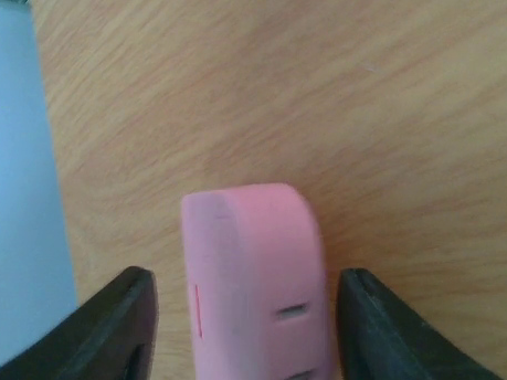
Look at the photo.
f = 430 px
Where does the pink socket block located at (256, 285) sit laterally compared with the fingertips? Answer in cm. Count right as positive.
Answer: 0.2
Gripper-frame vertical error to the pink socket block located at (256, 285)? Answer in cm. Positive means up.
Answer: 0.9
